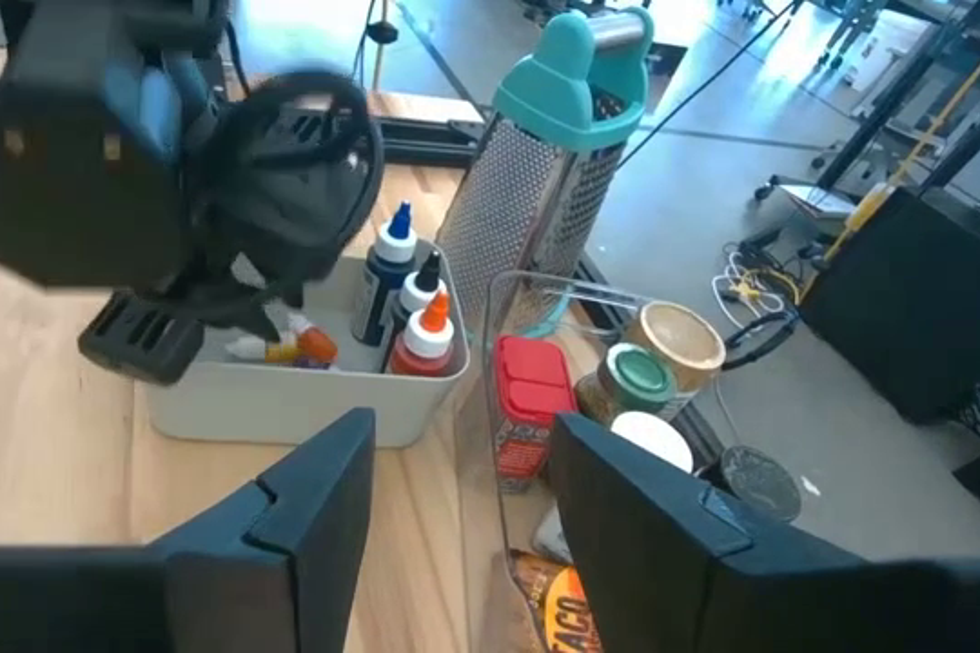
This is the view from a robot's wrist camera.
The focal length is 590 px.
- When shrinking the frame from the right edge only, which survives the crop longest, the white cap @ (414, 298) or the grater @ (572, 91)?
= the white cap
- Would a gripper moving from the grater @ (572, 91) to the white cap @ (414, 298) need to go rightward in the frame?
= no
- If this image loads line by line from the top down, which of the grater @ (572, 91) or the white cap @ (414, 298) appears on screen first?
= the grater
